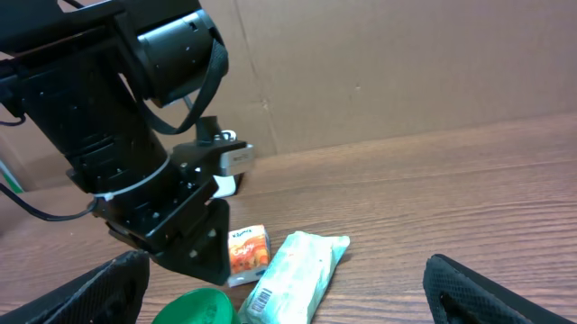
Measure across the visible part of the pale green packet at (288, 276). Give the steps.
Actual span ≈ 6.6 cm
Edge pixels: (268, 266), (323, 294)
Span in pixels = √((323 - 268)² + (294 - 266)²) = 62 px
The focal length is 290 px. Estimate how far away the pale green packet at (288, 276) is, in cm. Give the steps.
Distance from the camera = focal length · actual span / span in pixels = 290 · 6.6 / 62 = 30.9 cm
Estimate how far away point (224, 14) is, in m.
0.553
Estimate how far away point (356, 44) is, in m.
0.535
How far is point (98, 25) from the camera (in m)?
0.172
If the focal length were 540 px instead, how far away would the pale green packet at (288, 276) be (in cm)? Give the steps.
Distance from the camera = focal length · actual span / span in pixels = 540 · 6.6 / 62 = 57.5 cm
